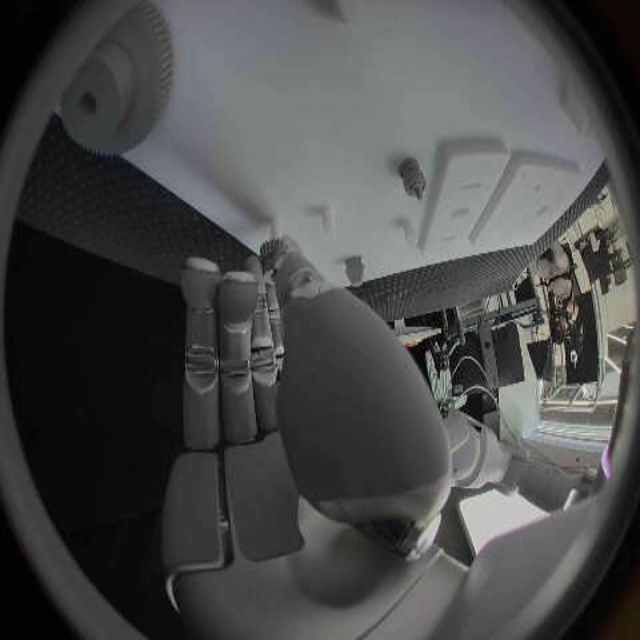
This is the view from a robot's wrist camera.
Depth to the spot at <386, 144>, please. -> 7.7 cm
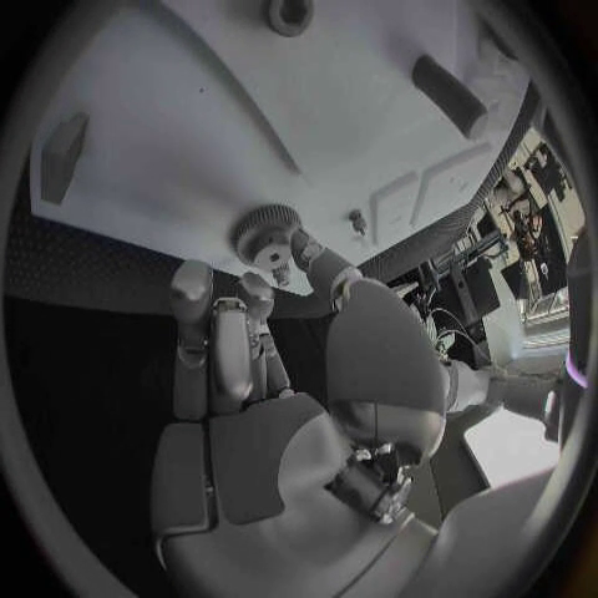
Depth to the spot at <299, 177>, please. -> 10.3 cm
